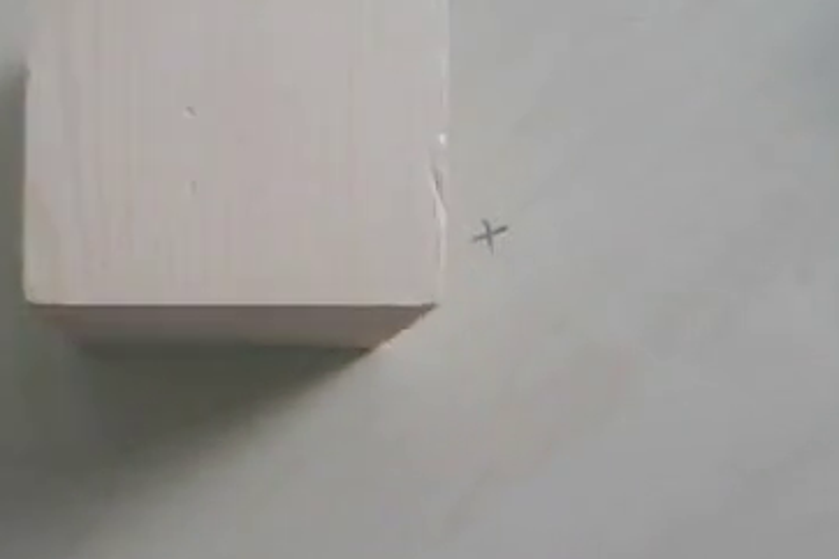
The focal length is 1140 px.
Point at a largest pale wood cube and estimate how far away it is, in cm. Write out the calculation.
Pixel: (239, 126)
Edges: (26, 134), (446, 134)
Size in the image = 446 − 26 = 420 px
Actual size ≈ 8.0 cm
Depth = focal length × actual size ÷ size in the image = 1140 × 8.0 ÷ 420 = 21.7 cm
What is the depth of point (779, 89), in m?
0.316
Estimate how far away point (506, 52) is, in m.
0.309
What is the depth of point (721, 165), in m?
0.312
